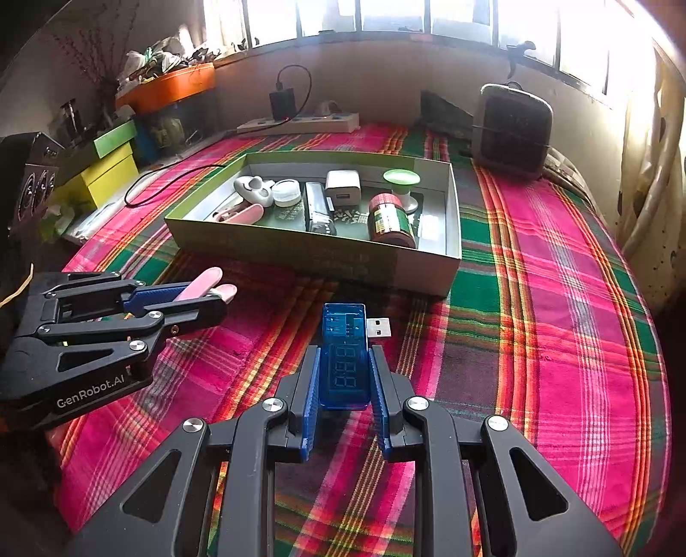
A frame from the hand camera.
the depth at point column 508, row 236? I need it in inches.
The depth is 8.2 inches.

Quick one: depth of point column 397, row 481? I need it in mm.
Point column 397, row 481 sits about 96 millimeters away.

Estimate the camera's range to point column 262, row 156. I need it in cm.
28.2 centimeters or so.

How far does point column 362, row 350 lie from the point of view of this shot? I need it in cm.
Roughly 11.8 centimeters from the viewpoint.

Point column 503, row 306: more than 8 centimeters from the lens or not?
Yes.

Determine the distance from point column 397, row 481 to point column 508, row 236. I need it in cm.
Estimated: 22.0 centimeters.

